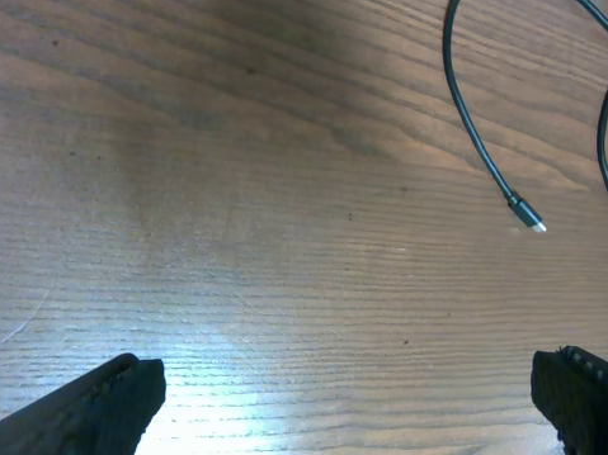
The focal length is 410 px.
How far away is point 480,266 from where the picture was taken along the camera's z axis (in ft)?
0.849

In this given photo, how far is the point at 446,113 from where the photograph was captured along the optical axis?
0.249 meters

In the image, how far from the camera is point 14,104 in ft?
0.608

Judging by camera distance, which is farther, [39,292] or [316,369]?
[316,369]

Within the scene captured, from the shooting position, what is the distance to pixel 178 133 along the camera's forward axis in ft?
0.669

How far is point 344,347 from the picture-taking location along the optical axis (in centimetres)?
23.2

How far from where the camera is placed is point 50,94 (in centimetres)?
18.9

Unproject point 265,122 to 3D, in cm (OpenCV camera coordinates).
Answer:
(-1.9, -5.4, 21.6)

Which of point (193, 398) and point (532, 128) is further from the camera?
point (532, 128)

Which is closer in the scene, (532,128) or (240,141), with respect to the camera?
(240,141)

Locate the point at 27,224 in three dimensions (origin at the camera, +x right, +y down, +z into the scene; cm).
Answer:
(-11.7, -0.1, 18.7)

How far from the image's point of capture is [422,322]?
0.809 ft

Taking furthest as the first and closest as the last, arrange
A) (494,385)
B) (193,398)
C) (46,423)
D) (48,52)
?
(494,385) > (193,398) > (48,52) > (46,423)

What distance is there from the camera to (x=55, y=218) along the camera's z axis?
0.190 m

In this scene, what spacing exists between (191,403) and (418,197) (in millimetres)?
167

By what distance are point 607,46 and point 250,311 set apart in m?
0.326

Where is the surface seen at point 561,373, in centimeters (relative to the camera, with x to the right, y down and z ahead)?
(5.5, 3.1, 8.2)

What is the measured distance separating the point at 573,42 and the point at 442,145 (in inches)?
5.61

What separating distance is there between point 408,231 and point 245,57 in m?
0.131

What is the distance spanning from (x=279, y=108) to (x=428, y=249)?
0.120m

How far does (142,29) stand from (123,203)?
81 millimetres

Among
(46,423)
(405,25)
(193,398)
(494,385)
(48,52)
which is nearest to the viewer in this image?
(46,423)

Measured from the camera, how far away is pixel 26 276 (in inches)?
7.40
